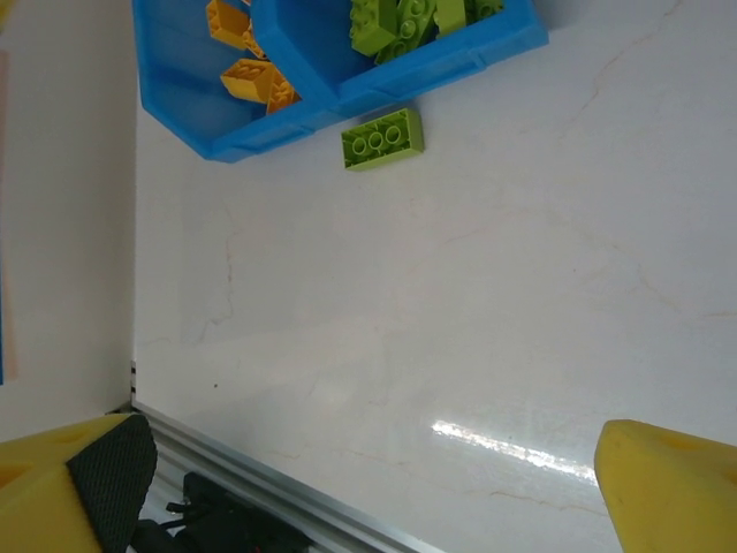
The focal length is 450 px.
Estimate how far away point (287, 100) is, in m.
0.392
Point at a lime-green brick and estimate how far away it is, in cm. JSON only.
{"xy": [423, 28], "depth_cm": 33.6}
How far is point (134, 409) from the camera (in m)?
0.679
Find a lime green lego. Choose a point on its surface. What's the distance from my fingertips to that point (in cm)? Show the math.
Where the fingertips would meet: pixel (372, 438), depth ≈ 9.4 cm
Lime green lego: pixel (387, 138), depth ≈ 34.8 cm
Ahead = object depth - fingertip depth = 34.8 - 9.4 = 25.4 cm
Right of the fingertips ≈ 1.5 cm
Down from the fingertips ≈ -14.0 cm
Straight-line distance = √(ahead² + right² + down²) = √(25.4² + 1.5² + (-14.0)²) = 29.0 cm
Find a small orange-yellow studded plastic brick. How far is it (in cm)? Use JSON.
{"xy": [249, 80], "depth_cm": 41.1}
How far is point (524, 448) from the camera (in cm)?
32.0
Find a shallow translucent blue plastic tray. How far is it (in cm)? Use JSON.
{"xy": [339, 83], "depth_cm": 33.3}
